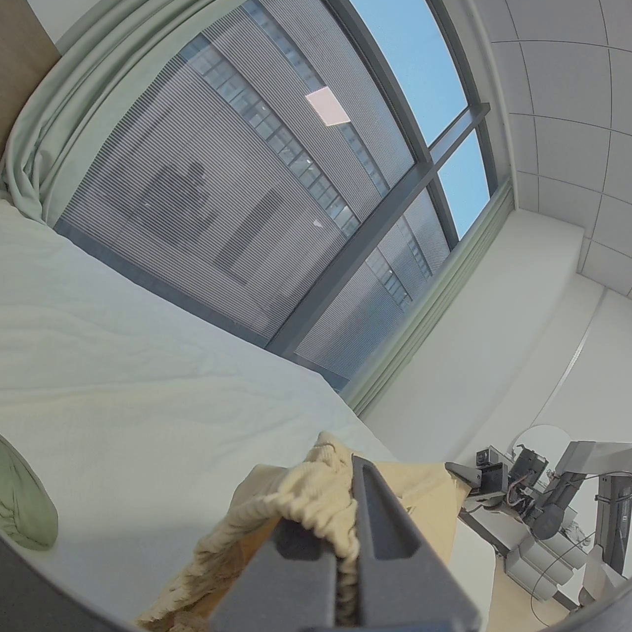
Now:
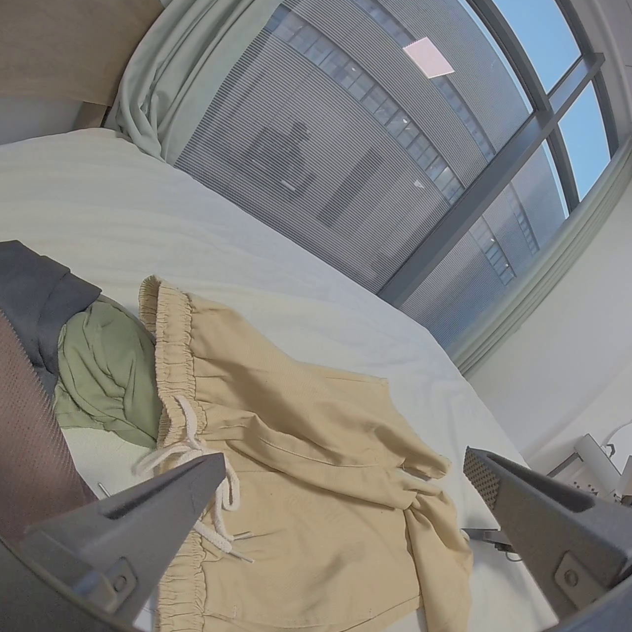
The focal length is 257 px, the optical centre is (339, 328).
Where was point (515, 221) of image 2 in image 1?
[409, 251]
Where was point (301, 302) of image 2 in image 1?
[176, 374]
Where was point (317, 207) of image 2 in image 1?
[212, 253]
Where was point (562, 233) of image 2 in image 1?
[456, 259]
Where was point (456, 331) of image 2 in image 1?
[360, 358]
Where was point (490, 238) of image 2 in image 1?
[387, 269]
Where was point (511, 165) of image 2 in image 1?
[403, 202]
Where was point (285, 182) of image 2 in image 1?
[179, 227]
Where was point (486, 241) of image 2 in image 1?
[383, 272]
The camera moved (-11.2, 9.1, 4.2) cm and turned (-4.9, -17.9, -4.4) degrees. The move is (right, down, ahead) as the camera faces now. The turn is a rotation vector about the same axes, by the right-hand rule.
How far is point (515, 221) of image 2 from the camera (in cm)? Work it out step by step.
Same point in image 1: (409, 251)
Lens distortion: too large to triangulate
Depth: about 143.1 cm
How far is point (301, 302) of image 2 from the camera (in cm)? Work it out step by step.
Same point in image 1: (176, 374)
Lens distortion: too large to triangulate
Depth: about 58.0 cm
